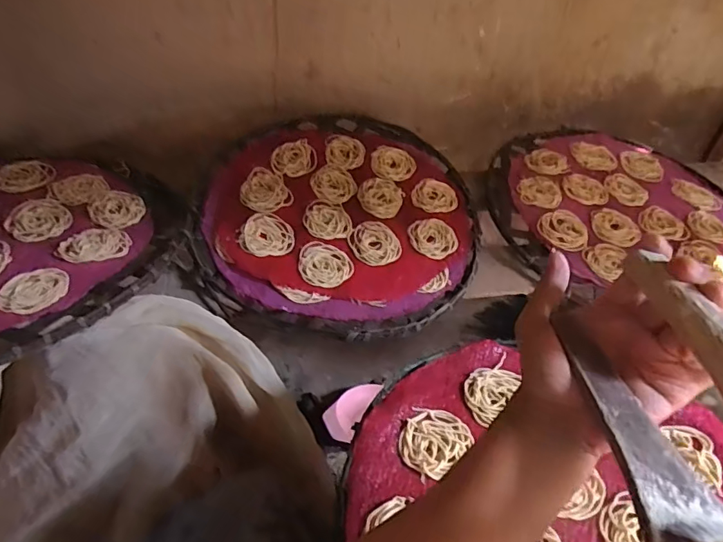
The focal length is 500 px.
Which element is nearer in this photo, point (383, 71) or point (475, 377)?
point (475, 377)

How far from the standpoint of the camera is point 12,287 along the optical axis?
511 millimetres

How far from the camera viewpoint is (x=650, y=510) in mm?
245

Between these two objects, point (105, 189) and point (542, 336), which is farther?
point (105, 189)

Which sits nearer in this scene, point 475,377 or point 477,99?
point 475,377

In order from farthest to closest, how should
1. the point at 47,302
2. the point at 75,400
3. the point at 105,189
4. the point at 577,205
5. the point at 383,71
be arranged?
the point at 383,71 > the point at 577,205 > the point at 105,189 > the point at 47,302 > the point at 75,400

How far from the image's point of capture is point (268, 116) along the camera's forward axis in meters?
0.961

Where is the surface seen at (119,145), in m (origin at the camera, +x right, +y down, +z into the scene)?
(-0.499, -0.258, 1.036)

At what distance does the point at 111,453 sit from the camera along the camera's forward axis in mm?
457

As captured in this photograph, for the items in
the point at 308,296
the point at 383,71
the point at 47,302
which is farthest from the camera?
the point at 383,71

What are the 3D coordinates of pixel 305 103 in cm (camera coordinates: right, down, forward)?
(-10.4, -31.0, 93.4)

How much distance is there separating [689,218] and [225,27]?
832 millimetres

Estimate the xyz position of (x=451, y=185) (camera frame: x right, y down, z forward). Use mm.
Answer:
(138, -130, 770)

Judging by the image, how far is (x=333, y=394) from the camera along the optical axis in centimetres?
92.1

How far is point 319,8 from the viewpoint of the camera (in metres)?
0.839

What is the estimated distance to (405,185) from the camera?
0.753 metres

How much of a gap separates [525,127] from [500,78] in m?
0.133

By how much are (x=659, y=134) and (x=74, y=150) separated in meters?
1.222

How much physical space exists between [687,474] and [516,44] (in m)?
0.850

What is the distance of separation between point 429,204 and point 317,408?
40.7cm

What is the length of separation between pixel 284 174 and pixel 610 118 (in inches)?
28.40

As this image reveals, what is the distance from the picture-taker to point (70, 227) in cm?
61.9

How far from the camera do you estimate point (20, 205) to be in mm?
643
